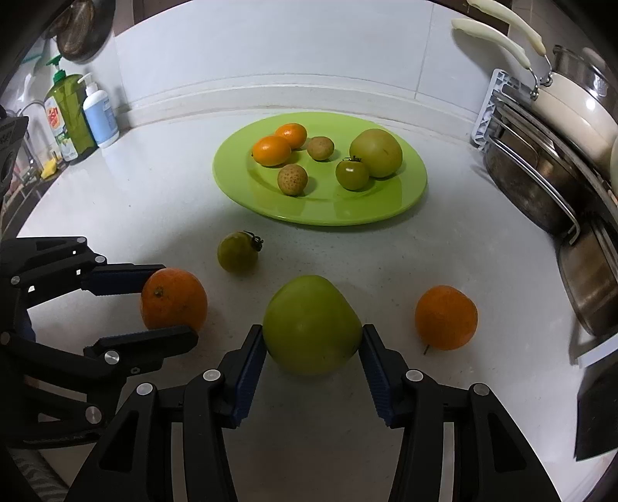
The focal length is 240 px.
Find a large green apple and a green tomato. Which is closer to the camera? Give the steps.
Large green apple: at (312, 330), depth: about 9.4 cm
Green tomato: at (236, 251), depth: about 14.5 cm
Compare the depths: 9.4 < 14.5
Closer: large green apple
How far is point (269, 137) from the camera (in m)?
0.210
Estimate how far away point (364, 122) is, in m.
0.273
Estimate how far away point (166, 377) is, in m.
0.117
